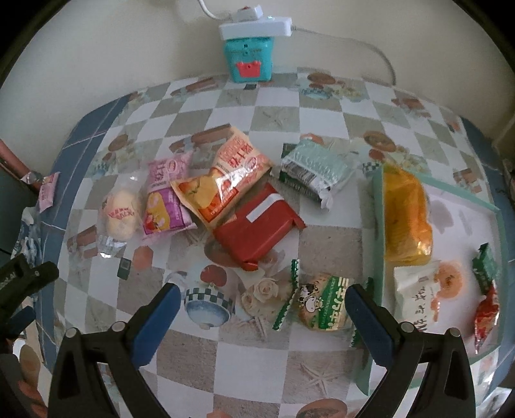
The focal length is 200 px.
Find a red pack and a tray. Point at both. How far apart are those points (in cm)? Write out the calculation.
Red pack: at (257, 225), depth ≈ 17.0 cm
Tray: at (379, 226), depth ≈ 16.5 cm
Difference across the image ≈ 11.6 cm
Depth difference = 17.0 − 16.5 = 0.5 cm
Distance = √(difference across the image² + depth difference²) = √(11.6² + 0.5²) = 11.6 cm
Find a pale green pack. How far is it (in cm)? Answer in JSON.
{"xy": [313, 168], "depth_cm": 18.3}
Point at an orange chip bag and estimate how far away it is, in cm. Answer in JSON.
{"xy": [225, 183], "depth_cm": 17.8}
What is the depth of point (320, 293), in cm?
15.0
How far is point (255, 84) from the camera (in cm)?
28.6
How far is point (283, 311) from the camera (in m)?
0.16
